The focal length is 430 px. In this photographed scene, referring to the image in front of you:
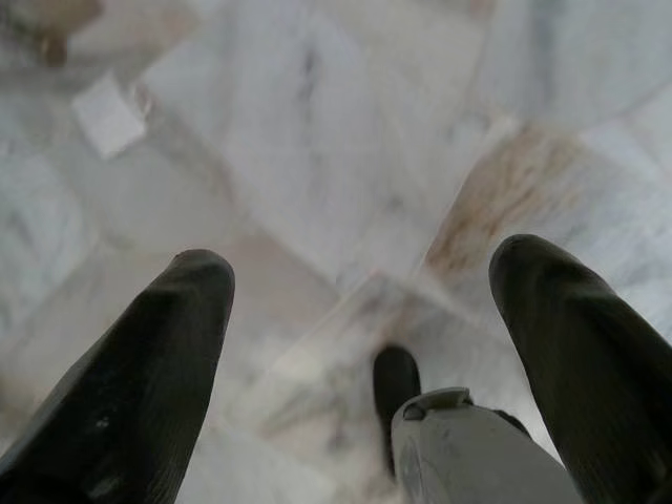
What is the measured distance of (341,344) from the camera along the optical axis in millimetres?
637

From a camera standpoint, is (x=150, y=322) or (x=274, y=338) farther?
(x=274, y=338)

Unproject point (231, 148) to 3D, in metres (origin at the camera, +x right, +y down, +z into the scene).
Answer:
(-0.163, -0.155, 0.642)

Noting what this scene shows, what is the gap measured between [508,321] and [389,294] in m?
0.544

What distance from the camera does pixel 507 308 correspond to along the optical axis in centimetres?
9.6

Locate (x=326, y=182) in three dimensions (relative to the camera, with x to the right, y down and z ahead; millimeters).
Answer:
(-21, -104, 640)

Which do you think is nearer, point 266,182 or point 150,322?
point 150,322

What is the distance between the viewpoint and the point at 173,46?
0.648m

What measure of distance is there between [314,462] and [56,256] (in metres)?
0.499

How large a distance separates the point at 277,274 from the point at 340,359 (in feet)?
0.515

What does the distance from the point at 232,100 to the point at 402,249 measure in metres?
0.339

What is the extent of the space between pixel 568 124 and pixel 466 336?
1.149 ft

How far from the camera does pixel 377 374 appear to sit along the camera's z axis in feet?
2.061

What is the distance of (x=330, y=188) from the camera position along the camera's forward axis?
0.639 meters

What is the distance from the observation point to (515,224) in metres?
0.638

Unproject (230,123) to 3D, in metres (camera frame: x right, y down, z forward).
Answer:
(-0.165, -0.193, 0.643)

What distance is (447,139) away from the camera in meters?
0.637

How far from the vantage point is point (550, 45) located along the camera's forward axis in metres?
0.636

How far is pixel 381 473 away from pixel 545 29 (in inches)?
27.71

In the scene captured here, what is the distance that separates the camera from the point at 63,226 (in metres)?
0.648
